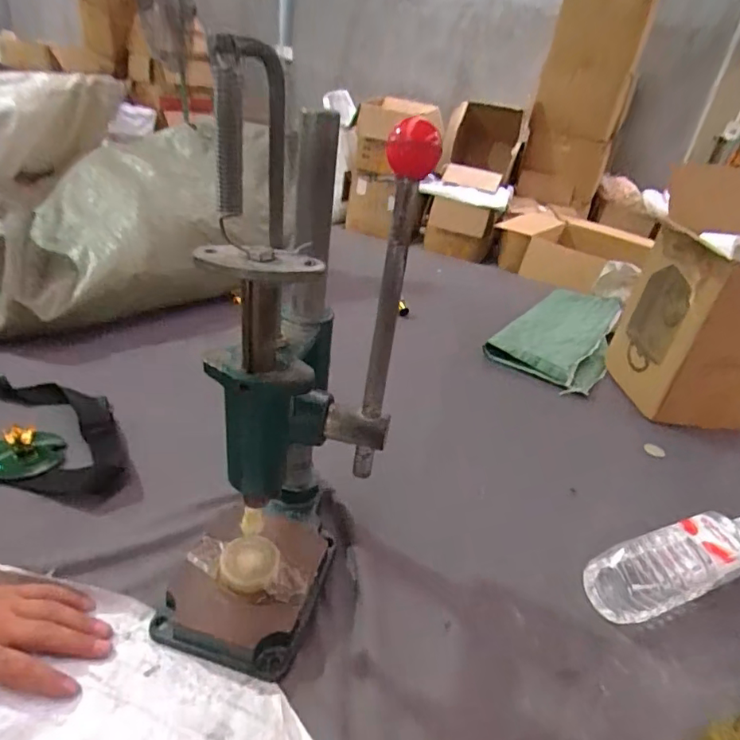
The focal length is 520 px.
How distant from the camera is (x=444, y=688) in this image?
1.391 feet

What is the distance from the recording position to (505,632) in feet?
1.545

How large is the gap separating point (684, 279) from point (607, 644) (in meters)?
0.519

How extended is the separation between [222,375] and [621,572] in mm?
405

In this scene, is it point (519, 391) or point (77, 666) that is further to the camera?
point (519, 391)

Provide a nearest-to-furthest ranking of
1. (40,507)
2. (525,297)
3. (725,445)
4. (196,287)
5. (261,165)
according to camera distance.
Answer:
(40,507), (725,445), (196,287), (261,165), (525,297)

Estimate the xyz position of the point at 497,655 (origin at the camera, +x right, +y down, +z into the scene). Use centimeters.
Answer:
(11.1, 24.8, 45.4)

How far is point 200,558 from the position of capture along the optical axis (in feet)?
1.495

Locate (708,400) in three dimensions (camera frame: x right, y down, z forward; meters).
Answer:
(0.493, 0.045, 0.760)

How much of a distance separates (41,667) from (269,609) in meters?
0.165

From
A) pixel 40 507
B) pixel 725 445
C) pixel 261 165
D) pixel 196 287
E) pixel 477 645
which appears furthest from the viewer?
pixel 261 165

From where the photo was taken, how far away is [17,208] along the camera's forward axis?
0.738 m

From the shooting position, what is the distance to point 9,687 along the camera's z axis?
0.369 m

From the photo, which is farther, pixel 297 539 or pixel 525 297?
pixel 525 297

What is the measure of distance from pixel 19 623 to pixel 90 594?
5.3cm

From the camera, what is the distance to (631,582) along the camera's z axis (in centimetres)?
48.0

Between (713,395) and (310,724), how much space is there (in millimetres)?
692

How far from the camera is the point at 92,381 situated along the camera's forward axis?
2.481 feet

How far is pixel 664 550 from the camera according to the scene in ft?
1.635

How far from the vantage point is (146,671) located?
0.399 m

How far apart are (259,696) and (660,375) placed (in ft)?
2.213

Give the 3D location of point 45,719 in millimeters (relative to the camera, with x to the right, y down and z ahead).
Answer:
(-226, 244, 363)
